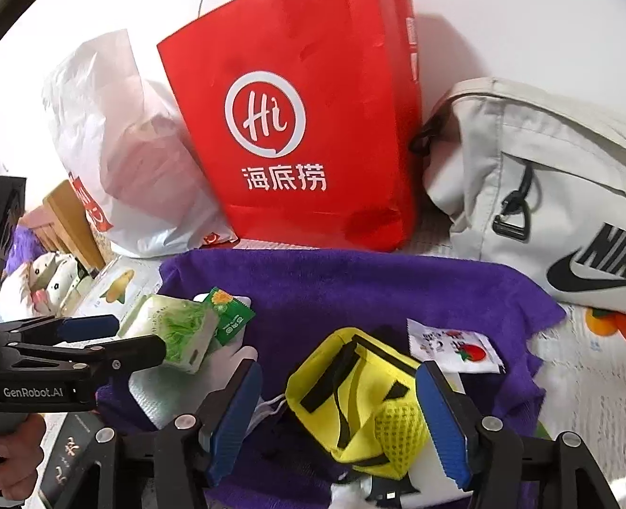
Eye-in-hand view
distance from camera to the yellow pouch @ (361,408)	0.148 m.
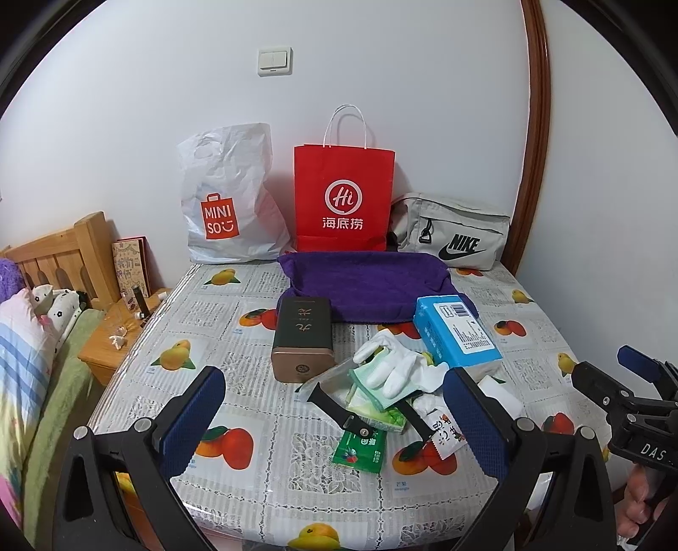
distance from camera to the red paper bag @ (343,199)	0.574 m.
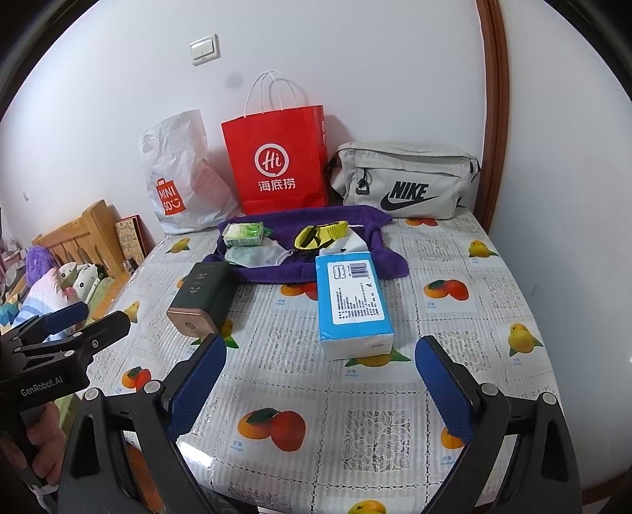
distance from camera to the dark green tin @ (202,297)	0.334 m.
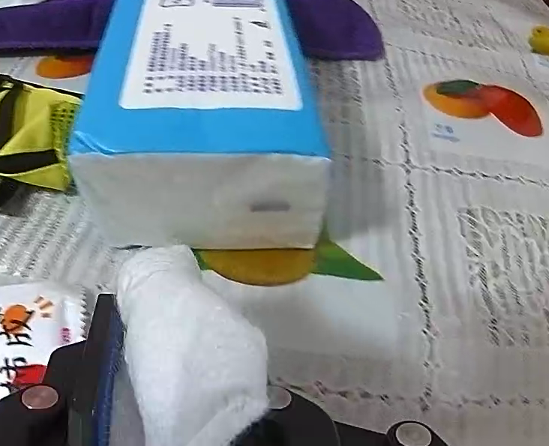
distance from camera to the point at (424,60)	0.294 m.
